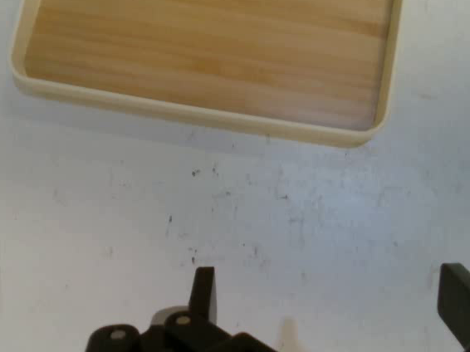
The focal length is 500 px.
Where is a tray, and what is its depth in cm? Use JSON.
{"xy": [208, 53], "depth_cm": 39.6}
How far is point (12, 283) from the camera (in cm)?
37.5
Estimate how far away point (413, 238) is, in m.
0.374
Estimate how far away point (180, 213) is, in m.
0.380
